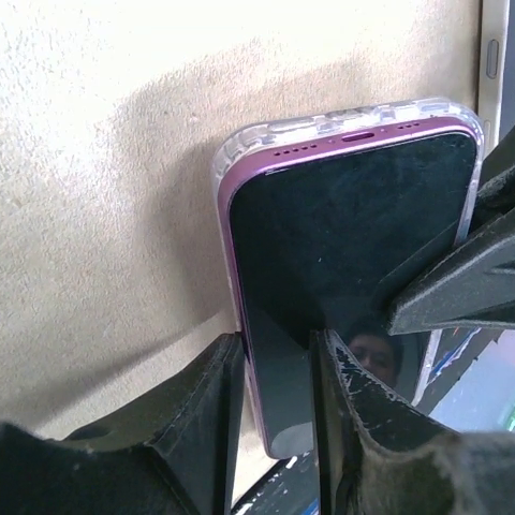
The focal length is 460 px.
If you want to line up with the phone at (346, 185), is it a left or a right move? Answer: right
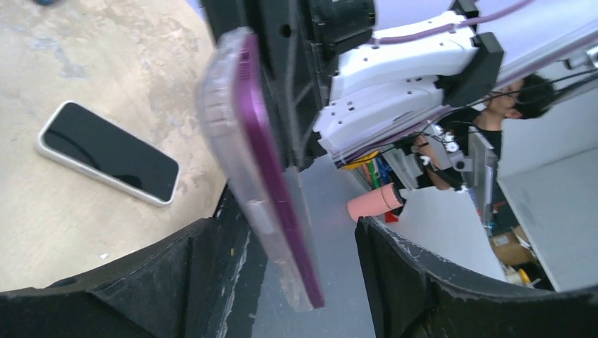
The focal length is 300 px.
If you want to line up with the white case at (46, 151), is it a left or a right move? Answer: left
